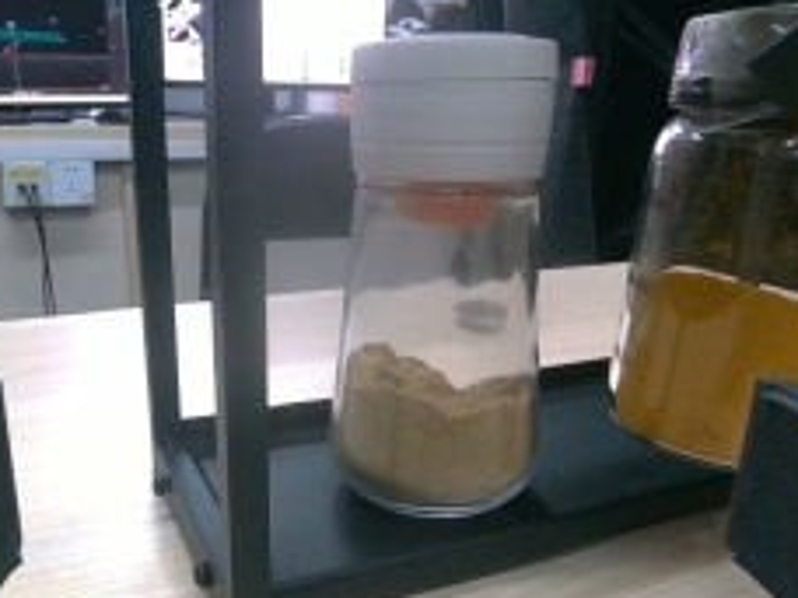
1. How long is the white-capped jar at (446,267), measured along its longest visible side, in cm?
Approximately 15.5 cm.
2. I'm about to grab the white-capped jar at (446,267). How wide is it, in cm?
Approximately 6.6 cm.
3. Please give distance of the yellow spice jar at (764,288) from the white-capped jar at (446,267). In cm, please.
Approximately 9.3 cm.
